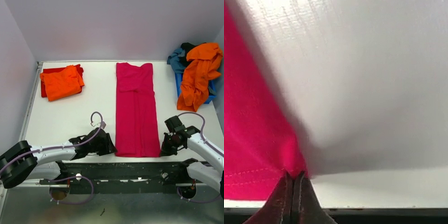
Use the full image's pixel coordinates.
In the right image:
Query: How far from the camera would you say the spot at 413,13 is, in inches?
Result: 3.7
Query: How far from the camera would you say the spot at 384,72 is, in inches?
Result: 4.3
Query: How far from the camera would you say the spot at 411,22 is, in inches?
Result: 3.8
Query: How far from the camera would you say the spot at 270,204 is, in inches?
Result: 4.2
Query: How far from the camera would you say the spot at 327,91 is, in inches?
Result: 4.6
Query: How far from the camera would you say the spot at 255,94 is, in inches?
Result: 4.8
